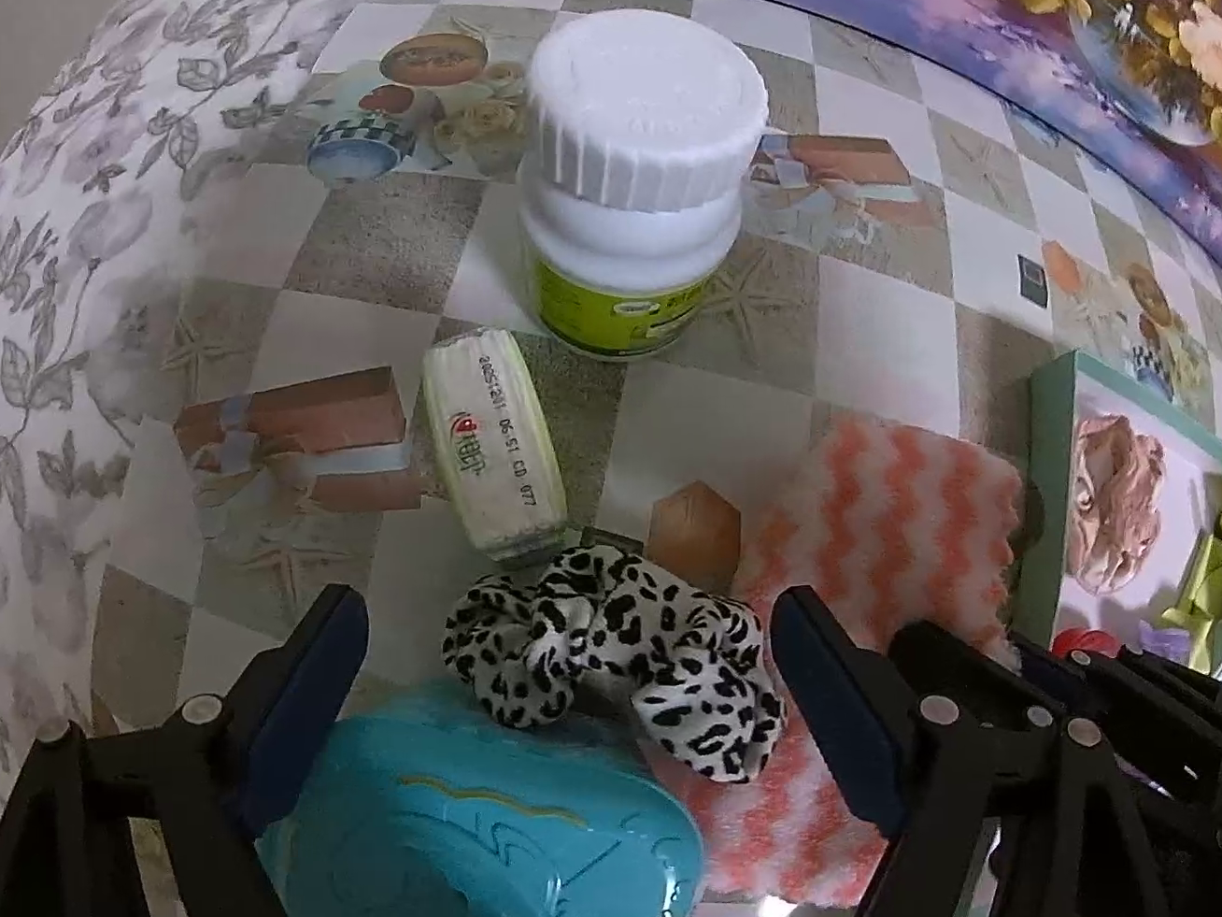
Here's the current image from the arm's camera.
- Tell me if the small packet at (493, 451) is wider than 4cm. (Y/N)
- N.
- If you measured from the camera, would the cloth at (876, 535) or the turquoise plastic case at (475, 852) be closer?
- The turquoise plastic case is closest.
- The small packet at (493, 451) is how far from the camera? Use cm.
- That's 11.8cm.
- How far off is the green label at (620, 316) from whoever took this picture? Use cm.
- About 14.6cm from the camera.
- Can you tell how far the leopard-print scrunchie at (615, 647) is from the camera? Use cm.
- About 11.4cm.
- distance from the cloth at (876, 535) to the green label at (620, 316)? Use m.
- Roughly 0.089m.
